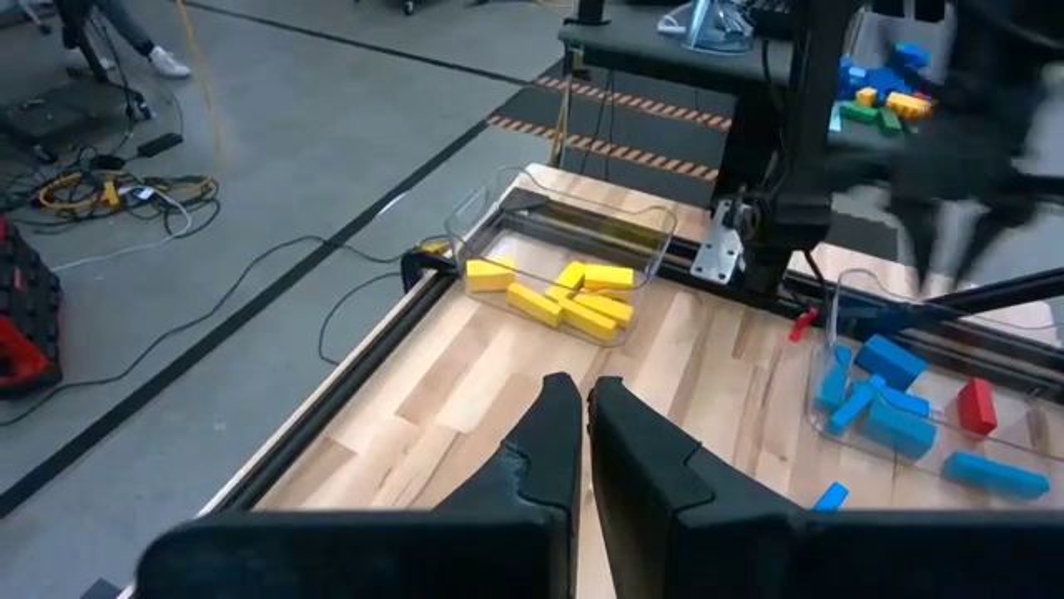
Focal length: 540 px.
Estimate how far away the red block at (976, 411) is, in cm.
57.0
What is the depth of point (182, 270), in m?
2.02
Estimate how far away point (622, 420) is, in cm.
8.4
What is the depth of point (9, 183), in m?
2.40
